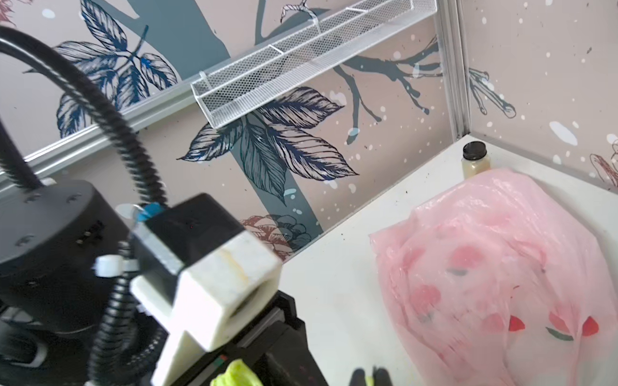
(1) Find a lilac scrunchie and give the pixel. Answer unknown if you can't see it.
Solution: unknown
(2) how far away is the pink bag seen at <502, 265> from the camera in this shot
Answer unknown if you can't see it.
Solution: About 47.8 cm
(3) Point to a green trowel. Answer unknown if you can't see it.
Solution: unknown
